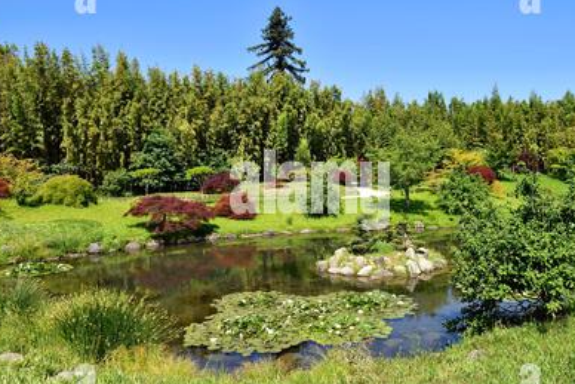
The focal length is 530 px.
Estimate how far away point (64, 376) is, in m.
6.61
